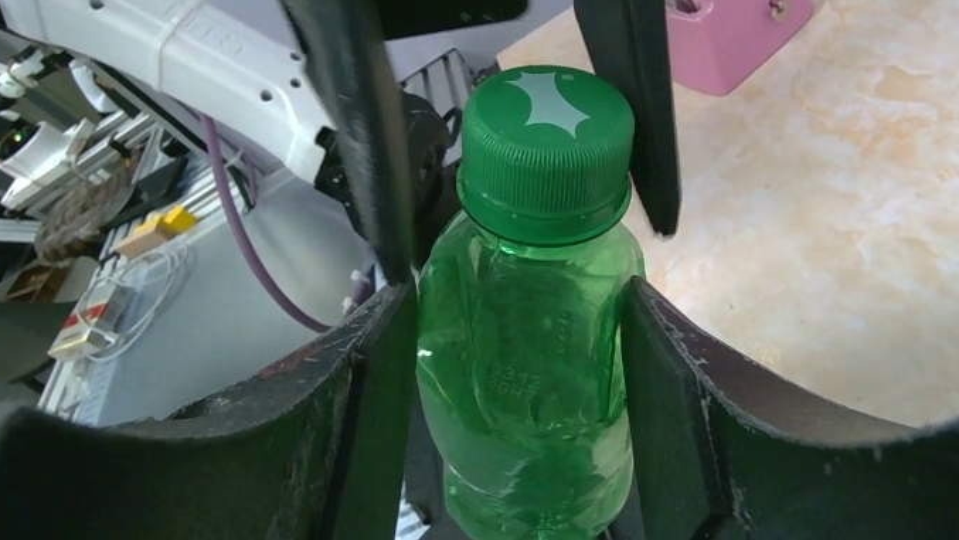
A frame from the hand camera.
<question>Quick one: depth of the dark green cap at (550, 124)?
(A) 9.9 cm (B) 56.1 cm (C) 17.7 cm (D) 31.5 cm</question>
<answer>A</answer>
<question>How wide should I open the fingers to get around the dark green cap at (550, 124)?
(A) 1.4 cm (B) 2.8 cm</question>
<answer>B</answer>
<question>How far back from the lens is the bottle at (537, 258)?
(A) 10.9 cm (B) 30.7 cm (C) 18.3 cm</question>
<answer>A</answer>
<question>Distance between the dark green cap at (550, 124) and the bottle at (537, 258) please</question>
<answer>2.5 cm.</answer>
